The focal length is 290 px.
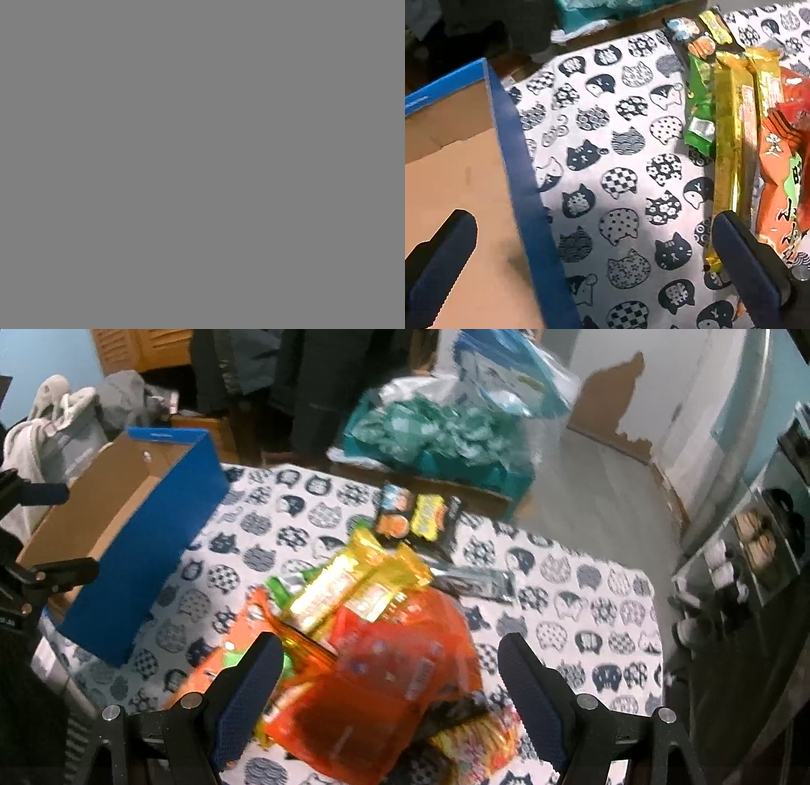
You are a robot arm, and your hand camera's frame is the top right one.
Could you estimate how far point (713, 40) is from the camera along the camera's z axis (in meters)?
0.340

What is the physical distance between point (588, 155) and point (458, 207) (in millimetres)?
177

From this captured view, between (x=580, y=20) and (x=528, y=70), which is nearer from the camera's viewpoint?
(x=580, y=20)

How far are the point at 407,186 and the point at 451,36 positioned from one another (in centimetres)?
37.6

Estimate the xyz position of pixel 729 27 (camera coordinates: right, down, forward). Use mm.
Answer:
(194, -207, 379)

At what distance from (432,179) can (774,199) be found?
0.392m

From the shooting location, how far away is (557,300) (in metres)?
0.210

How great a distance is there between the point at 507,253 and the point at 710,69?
0.309m

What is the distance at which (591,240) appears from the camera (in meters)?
0.283

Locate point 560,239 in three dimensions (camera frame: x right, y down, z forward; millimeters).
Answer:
(-49, 81, 295)

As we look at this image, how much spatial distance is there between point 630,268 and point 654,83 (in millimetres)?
234

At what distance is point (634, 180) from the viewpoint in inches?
12.16

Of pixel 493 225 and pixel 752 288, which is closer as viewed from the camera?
pixel 752 288

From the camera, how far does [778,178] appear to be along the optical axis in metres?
0.189

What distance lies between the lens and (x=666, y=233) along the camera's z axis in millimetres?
285

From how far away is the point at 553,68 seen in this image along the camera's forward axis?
14.53 inches

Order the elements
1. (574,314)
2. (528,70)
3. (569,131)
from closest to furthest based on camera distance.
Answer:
(574,314) → (569,131) → (528,70)

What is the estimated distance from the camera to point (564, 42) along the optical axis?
50.0 centimetres

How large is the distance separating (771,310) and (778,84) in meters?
0.267

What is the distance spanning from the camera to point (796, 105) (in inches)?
9.04

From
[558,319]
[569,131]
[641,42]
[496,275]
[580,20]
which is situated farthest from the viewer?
[580,20]

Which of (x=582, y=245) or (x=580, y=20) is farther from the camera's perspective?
(x=580, y=20)

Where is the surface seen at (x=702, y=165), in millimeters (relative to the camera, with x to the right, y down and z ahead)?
(109, 3, 319)
